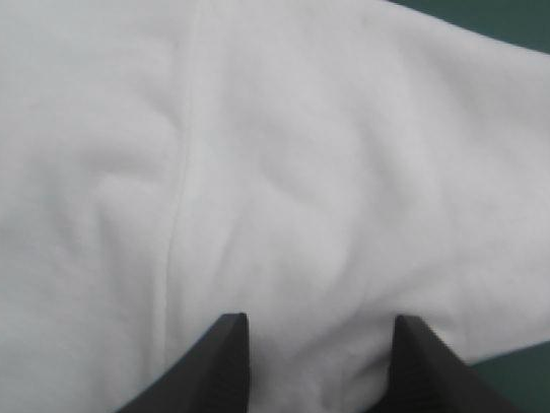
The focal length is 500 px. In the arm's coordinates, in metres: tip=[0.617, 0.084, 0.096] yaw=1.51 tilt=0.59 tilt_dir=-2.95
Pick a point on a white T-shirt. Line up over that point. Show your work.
White T-shirt: pixel (295, 184)
Where the gripper would land: (321, 351)
Offset right in the picture ≈ -0.008 m
Offset up in the picture ≈ 0.044 m
Picture right, in the arm's axes = (cos(yaw), sin(yaw)) = (cos(1.51), sin(1.51)) = (0.061, 0.998)
Picture up, in the arm's axes = (-sin(yaw), cos(yaw)) = (-0.998, 0.061)
Move = offset right · picture right + offset up · picture up = -0.008 · (0.061, 0.998) + 0.044 · (-0.998, 0.061) = (-0.044, -0.005) m
Goal = tip + move = (0.617, 0.084) + (-0.044, -0.005) = (0.573, 0.079) m
Length of the move = √((-0.044)² + (-0.005)²) = 0.044 m
Already lined up (within 0.02 m)? 0.044 ≥ 0.02, so no
